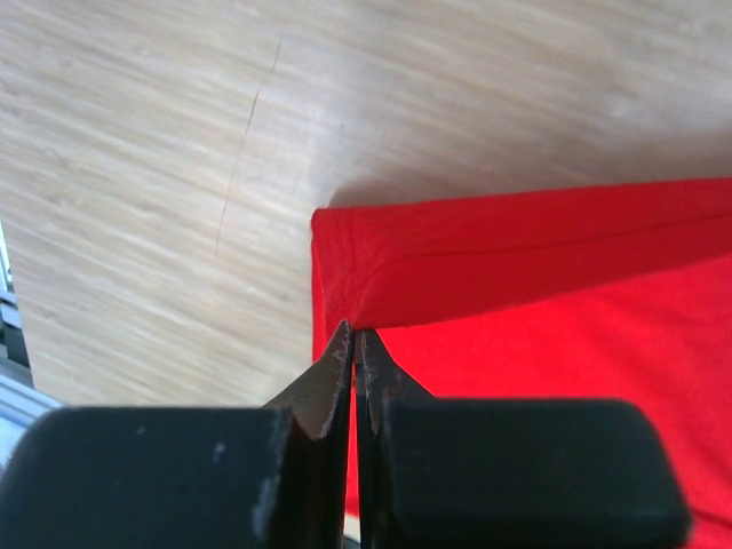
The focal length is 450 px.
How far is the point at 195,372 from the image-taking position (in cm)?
33.6

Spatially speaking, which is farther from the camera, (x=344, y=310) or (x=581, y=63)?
(x=344, y=310)

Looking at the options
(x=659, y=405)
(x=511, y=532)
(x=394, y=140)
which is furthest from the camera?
(x=659, y=405)

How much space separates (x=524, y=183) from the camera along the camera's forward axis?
20.2cm

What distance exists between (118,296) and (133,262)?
39 mm

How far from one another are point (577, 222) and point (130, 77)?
233 millimetres

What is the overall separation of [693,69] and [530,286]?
106 millimetres

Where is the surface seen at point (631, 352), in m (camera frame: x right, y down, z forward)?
(0.134, 0.038, 0.225)

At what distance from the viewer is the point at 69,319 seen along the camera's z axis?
1.145ft

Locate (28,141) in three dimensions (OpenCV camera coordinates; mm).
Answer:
(-209, -84, 273)

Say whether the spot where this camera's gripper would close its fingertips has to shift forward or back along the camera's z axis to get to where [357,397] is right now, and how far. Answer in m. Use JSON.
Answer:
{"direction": "back", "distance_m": 0.061}

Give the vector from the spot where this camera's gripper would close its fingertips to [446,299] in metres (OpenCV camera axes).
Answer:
(0.044, -0.007, 0.084)

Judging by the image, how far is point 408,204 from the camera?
22.2 cm

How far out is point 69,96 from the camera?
24.9 centimetres

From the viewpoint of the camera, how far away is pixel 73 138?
0.26m

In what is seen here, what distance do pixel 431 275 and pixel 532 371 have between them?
79 millimetres

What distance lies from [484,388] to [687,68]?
17.9 cm

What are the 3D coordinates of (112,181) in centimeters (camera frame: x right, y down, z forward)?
(-15.4, -5.8, 26.9)

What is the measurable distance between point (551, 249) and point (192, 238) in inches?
7.99

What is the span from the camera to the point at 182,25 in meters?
0.21

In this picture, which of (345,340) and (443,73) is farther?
(443,73)

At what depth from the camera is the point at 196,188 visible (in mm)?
254

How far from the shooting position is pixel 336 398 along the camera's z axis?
8.5 cm

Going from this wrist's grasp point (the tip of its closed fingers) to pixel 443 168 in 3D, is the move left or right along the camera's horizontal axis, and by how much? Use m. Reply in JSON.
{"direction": "right", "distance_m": 0.039}

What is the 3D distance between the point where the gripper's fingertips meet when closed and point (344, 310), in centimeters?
10.9

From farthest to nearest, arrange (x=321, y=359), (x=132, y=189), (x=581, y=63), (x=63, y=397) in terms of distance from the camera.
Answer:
1. (x=63, y=397)
2. (x=132, y=189)
3. (x=581, y=63)
4. (x=321, y=359)

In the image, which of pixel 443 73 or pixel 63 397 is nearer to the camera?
pixel 443 73
